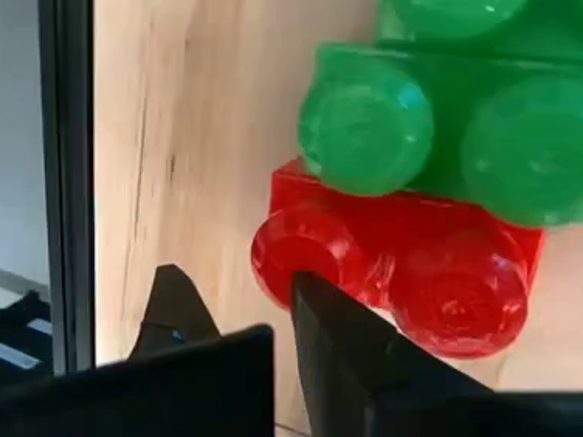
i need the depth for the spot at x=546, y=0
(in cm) 8.7cm
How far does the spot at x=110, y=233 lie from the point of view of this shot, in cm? 17.5cm
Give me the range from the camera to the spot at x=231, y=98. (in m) 0.143m
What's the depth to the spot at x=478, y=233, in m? 0.102m
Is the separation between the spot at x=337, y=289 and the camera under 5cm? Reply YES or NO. NO
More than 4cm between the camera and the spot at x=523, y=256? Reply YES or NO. YES
